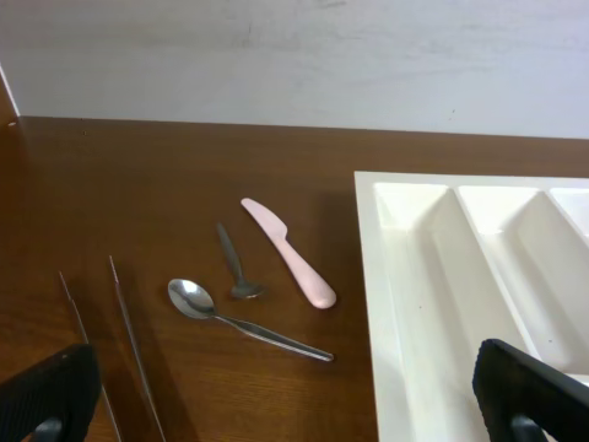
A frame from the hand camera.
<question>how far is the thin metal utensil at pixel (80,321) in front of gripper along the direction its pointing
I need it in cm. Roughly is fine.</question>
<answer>17 cm</answer>
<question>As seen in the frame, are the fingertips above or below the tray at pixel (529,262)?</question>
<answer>Below</answer>
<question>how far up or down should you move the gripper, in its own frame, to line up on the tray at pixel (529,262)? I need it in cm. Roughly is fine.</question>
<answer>Down: 12 cm</answer>
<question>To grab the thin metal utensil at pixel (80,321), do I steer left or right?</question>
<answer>Left</answer>
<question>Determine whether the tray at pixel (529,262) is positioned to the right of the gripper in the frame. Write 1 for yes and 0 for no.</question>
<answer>1</answer>
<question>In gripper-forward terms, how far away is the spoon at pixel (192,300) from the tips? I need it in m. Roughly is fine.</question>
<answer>0.19 m</answer>
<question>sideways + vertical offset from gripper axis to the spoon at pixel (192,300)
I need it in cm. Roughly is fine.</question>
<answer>Left: 8 cm, then down: 13 cm</answer>
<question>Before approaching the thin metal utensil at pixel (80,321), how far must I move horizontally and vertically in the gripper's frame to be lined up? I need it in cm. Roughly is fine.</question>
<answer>Left: 16 cm, then down: 13 cm</answer>
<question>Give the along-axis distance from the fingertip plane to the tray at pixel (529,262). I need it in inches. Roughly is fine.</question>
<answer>9 in</answer>
